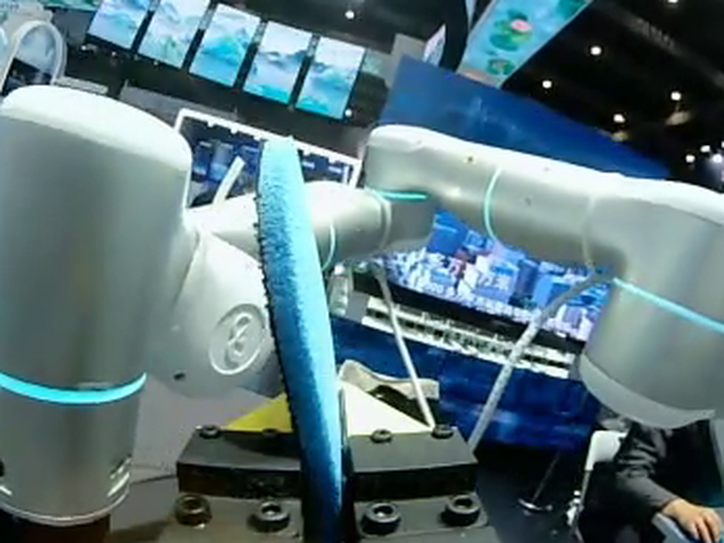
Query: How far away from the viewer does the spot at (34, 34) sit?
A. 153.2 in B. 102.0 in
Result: A.
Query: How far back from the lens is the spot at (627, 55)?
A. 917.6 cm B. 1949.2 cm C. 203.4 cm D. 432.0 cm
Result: D.
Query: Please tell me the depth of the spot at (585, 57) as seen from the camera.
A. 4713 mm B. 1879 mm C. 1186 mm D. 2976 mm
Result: A.
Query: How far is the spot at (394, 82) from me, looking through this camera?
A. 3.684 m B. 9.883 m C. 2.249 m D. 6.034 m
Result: C.
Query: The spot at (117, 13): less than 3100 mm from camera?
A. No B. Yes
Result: A.
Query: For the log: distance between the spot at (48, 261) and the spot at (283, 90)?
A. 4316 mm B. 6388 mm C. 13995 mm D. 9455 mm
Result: B.
